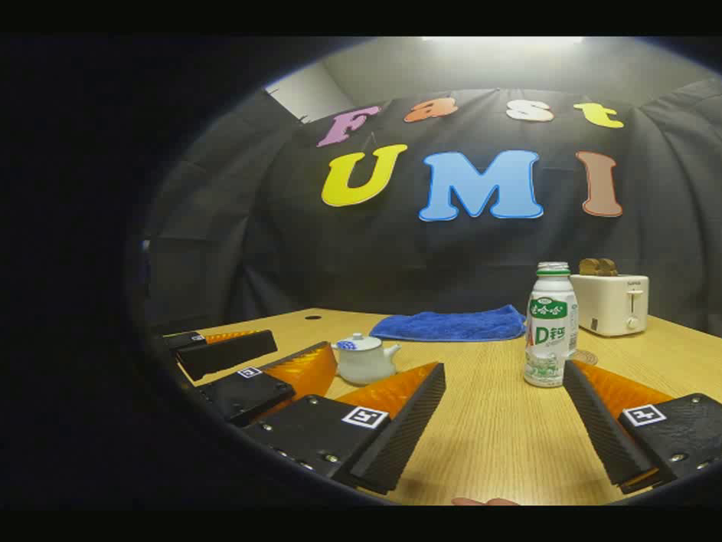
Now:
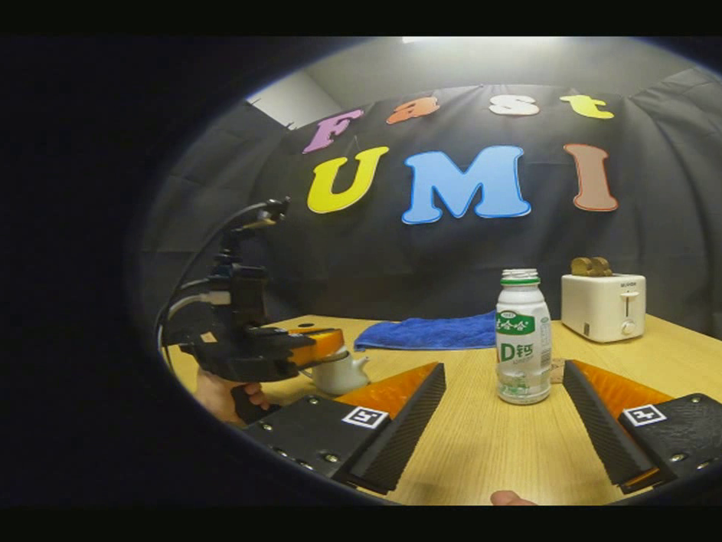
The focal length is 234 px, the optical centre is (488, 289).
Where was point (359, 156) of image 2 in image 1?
[377, 153]
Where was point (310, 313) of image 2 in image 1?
[316, 306]
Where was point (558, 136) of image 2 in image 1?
[570, 143]
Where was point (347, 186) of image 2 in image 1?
[364, 181]
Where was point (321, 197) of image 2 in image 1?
[337, 191]
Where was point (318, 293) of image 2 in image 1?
[326, 286]
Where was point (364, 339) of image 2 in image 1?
[380, 331]
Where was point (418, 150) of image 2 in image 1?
[437, 150]
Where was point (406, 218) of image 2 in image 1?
[423, 215]
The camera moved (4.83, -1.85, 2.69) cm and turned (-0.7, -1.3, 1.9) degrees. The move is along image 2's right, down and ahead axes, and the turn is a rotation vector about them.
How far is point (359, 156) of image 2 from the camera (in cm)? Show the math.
Same point in image 1: (377, 153)
Lens distortion: too large to triangulate
Estimated depth ≈ 55.6 cm
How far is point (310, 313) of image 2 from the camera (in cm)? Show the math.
Same point in image 1: (316, 306)
Lens distortion: too large to triangulate
Estimated depth ≈ 65.4 cm
